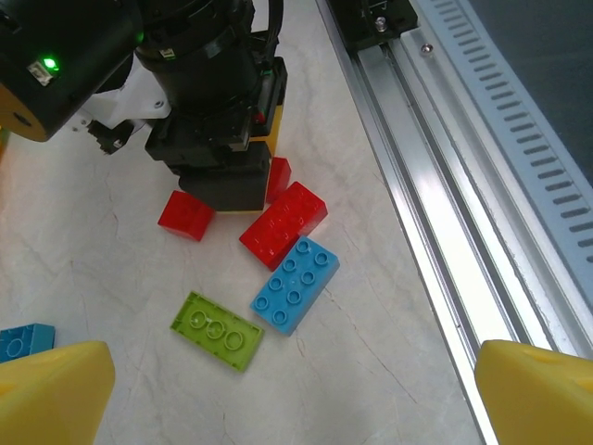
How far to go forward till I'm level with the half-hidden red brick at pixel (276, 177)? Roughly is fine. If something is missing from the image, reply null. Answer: 8 inches
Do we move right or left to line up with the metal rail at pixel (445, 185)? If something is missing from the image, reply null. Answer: right
